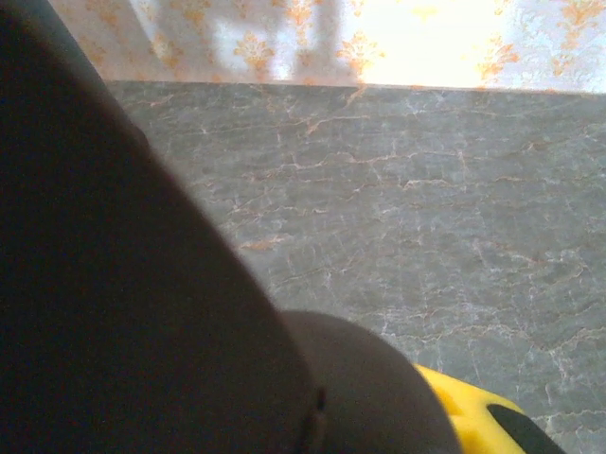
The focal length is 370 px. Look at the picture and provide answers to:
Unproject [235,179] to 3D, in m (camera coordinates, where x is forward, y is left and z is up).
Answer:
(0.404, 0.078, 0.049)

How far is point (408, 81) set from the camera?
45.1cm

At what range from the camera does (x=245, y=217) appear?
37.0cm

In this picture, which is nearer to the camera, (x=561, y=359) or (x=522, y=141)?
(x=561, y=359)

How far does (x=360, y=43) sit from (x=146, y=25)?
29.8cm

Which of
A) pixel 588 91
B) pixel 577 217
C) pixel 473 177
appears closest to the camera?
pixel 577 217

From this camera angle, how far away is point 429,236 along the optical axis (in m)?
0.32

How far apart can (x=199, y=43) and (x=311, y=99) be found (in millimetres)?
179

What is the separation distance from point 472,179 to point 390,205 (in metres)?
0.08

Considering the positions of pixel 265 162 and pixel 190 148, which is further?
pixel 190 148

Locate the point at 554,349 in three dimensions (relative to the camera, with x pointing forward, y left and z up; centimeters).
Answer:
(25.5, -17.2, -8.7)

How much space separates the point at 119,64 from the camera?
57.3 centimetres

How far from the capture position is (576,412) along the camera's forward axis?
9.12 inches

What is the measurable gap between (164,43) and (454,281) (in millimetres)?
492

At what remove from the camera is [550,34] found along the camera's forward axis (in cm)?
36.6

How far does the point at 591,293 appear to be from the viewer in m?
0.27

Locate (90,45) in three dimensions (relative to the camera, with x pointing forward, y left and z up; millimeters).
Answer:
(562, 332, 273)

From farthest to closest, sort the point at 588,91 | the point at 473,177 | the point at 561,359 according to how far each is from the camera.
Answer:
the point at 588,91 → the point at 473,177 → the point at 561,359

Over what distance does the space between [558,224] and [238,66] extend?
42.8 centimetres

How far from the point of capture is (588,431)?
0.23m

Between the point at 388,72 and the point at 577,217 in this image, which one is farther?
the point at 388,72

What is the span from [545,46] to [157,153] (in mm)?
445

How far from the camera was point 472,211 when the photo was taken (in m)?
0.33
